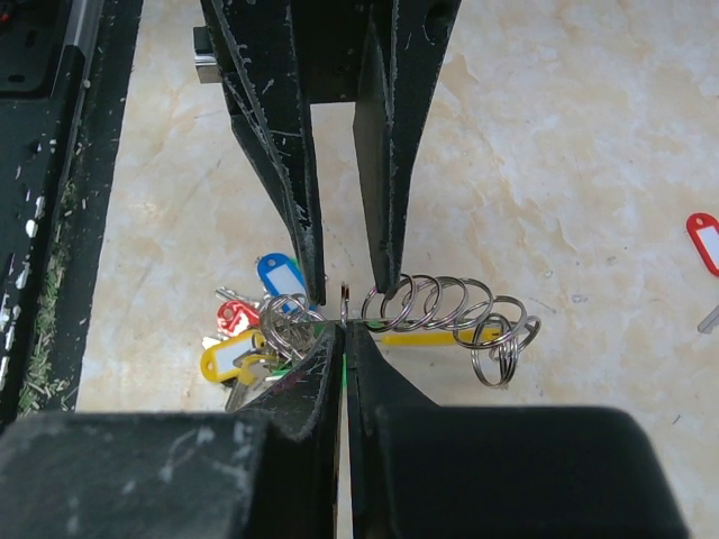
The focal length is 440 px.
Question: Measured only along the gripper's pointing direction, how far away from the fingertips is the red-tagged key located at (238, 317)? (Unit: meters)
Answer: 0.071 m

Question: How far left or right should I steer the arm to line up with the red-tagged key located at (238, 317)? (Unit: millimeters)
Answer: 69 mm to the left

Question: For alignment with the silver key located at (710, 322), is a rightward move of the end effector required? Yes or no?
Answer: yes

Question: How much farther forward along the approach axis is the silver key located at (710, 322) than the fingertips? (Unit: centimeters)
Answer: 7.8 cm

